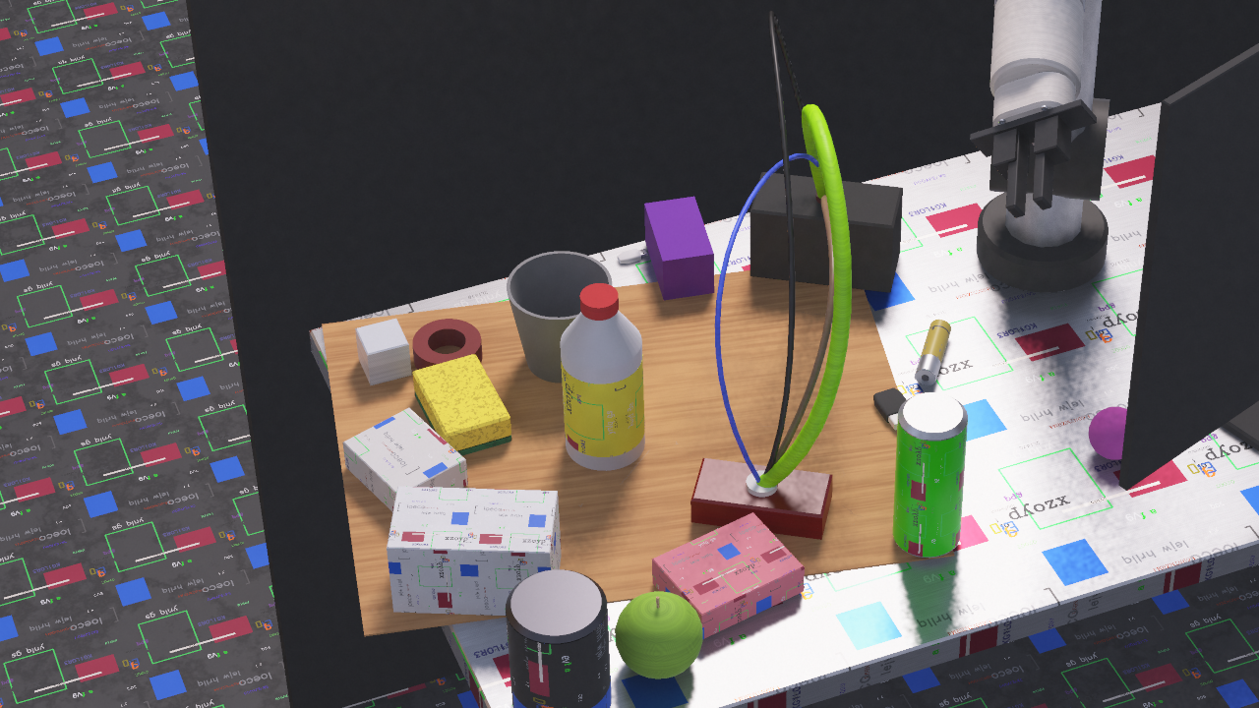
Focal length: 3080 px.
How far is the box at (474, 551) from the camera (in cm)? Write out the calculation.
Actual size ≈ 13.3 cm
Endpoints: (386, 548), (560, 554)
Size in the image = √((560 − 386)² + (554 − 548)²) = 174 px
Distance from the camera = focal length × actual size / size in the image = 3080 × 13.3 / 174 = 235.4 cm
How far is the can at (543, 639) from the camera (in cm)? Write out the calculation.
Actual size ≈ 7.3 cm
Endpoints: (508, 641), (608, 637)
Size in the image = √((608 − 508)² + (641 − 637)²) = 100 px
Distance from the camera = focal length × actual size / size in the image = 3080 × 7.3 / 100 = 224.8 cm
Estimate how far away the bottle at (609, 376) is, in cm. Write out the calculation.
Actual size ≈ 6.4 cm
Endpoints: (561, 378), (642, 375)
Size in the image = √((642 − 561)² + (378 − 375)²) = 81 px
Distance from the camera = focal length × actual size / size in the image = 3080 × 6.4 / 81 = 243.4 cm
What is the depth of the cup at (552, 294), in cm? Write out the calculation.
Actual size ≈ 9.5 cm
Endpoints: (524, 351), (574, 252)
Size in the image = √((574 − 524)² + (351 − 252)²) = 111 px
Distance from the camera = focal length × actual size / size in the image = 3080 × 9.5 / 111 = 263.6 cm
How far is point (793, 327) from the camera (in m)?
2.390
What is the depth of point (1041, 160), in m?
2.167
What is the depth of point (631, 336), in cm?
243.1
